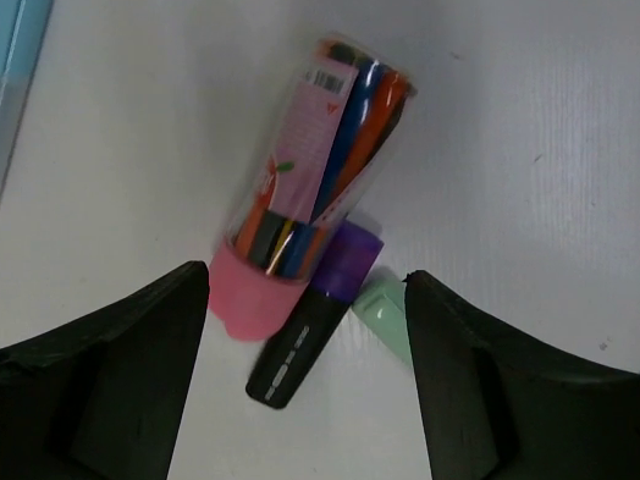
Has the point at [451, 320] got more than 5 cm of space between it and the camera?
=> Yes.
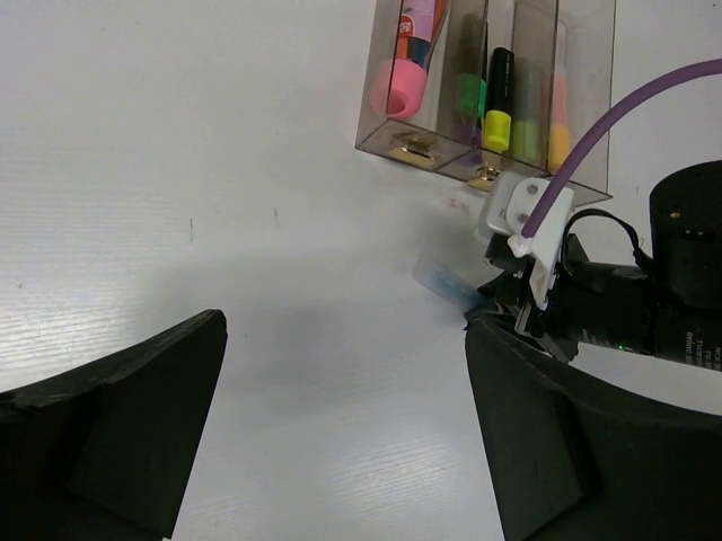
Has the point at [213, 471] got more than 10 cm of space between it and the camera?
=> Yes.
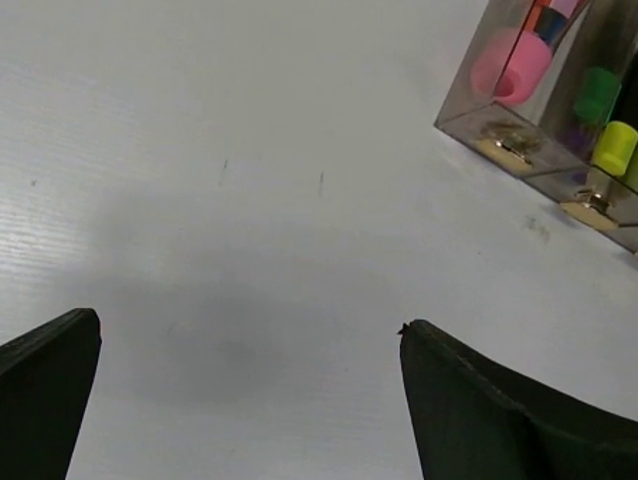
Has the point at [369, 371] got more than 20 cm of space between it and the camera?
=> Yes.
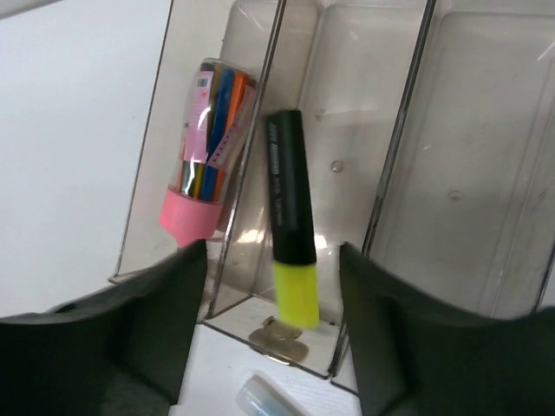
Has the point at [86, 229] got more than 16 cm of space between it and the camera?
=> Yes.
